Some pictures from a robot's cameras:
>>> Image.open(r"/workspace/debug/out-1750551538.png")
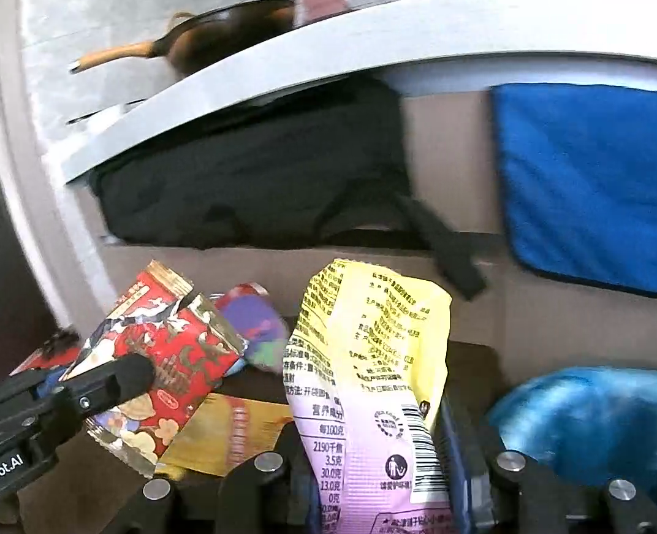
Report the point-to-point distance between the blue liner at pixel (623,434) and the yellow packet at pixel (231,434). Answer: 0.379 metres
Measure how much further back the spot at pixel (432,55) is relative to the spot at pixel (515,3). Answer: 0.053 metres
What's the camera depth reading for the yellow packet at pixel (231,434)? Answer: 0.330 metres
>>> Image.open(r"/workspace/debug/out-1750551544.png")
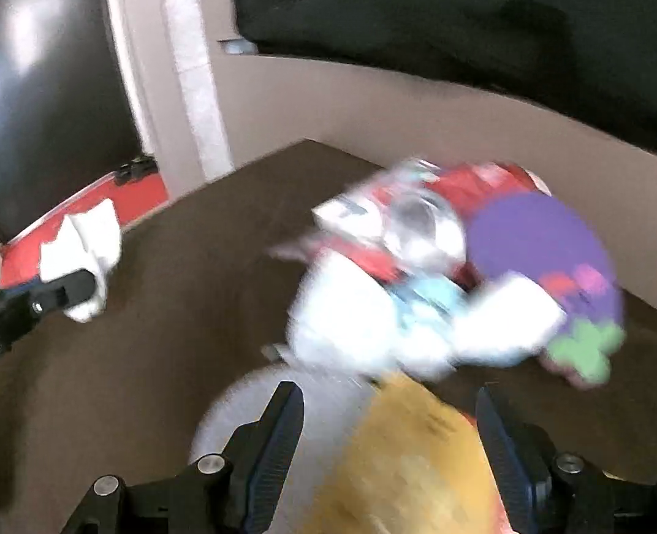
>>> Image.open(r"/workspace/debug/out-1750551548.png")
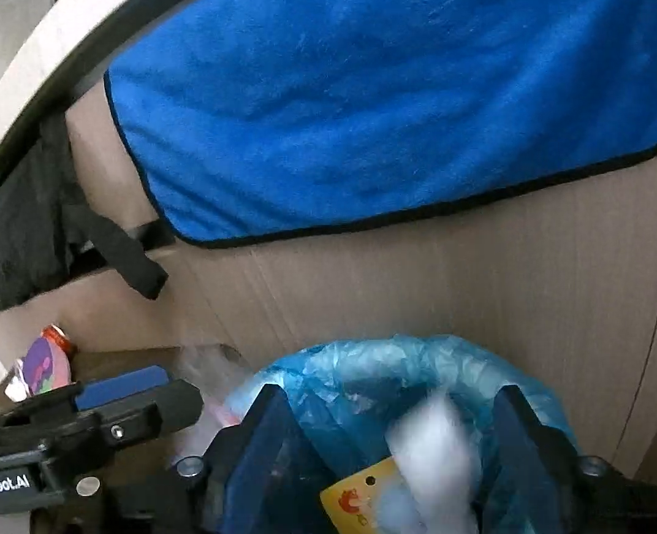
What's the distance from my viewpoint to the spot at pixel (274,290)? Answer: 0.284 metres
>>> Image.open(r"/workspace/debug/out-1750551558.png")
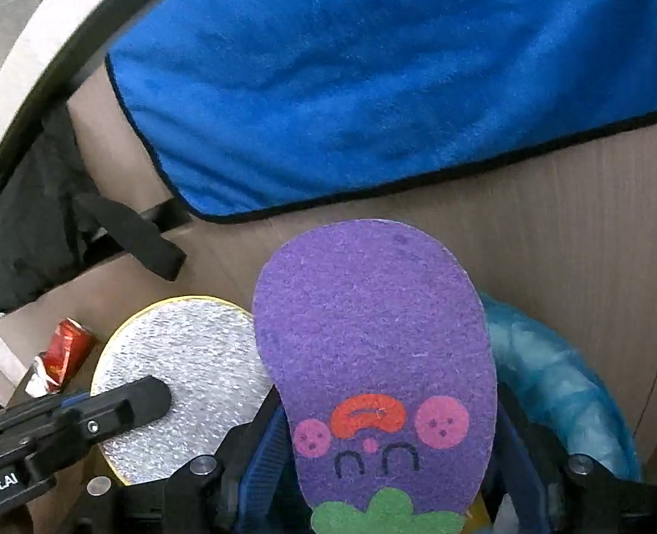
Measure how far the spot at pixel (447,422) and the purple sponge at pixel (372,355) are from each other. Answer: 0.026 metres
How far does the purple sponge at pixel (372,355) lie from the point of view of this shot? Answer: 0.097 metres
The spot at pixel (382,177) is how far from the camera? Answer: 0.207 metres
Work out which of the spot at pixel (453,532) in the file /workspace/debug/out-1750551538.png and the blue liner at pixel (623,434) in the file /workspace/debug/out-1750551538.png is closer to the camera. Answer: The spot at pixel (453,532) in the file /workspace/debug/out-1750551538.png
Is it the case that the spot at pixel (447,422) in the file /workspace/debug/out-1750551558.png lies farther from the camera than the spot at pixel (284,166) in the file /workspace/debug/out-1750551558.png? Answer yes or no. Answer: No
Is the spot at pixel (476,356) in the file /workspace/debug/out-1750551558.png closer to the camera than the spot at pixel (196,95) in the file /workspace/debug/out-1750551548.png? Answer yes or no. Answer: Yes
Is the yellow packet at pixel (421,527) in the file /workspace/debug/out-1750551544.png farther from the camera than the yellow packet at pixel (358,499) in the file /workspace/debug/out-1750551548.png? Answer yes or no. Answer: No
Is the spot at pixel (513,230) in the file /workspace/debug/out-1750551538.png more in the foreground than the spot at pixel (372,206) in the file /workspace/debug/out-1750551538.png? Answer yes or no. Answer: Yes
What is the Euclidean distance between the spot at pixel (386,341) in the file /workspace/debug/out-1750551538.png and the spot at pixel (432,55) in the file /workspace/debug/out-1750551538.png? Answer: 0.240 metres
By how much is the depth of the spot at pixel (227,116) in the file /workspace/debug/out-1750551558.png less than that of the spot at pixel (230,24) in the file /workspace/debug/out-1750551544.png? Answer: 0.283 metres
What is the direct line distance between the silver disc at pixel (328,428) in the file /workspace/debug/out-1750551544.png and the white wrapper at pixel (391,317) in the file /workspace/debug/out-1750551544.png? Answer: 0.062 metres
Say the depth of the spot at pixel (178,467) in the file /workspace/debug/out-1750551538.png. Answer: 0.305 metres
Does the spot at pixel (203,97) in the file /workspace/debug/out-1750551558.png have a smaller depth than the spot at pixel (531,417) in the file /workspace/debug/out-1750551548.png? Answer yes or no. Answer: No
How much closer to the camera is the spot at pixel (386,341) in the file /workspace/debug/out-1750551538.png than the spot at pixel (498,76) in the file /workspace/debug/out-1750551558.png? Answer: 0.057 metres
